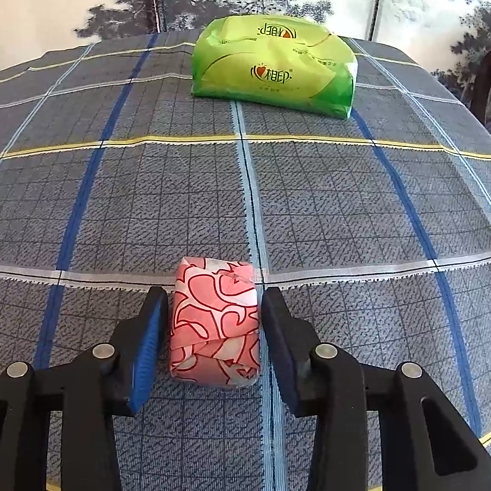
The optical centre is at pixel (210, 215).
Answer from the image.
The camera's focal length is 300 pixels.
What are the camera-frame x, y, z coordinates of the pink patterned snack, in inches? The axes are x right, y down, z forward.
(0.0, 1.4, 3.9)
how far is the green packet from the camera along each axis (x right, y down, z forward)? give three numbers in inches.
(2.2, -4.8, 7.9)
